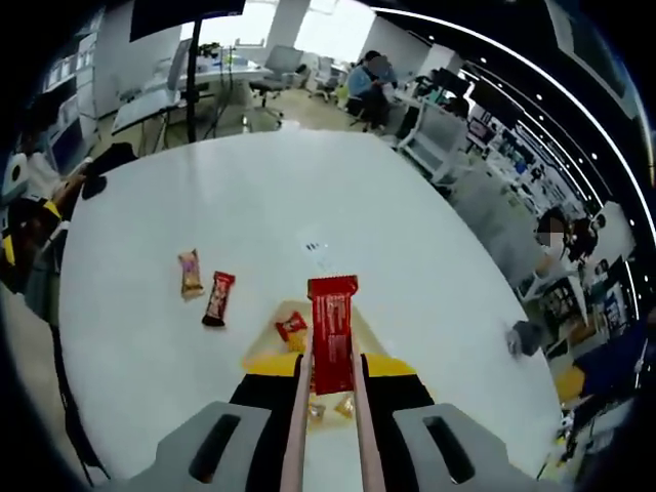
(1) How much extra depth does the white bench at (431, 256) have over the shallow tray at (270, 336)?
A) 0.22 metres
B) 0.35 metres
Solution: A
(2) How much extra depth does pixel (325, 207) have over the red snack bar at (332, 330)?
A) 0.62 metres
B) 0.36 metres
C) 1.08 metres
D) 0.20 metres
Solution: B
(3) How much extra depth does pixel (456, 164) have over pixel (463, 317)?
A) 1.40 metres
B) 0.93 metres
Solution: B
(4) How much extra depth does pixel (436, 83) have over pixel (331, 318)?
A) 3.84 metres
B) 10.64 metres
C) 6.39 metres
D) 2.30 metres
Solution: D
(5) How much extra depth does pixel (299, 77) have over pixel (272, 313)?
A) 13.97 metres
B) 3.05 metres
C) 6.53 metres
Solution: B
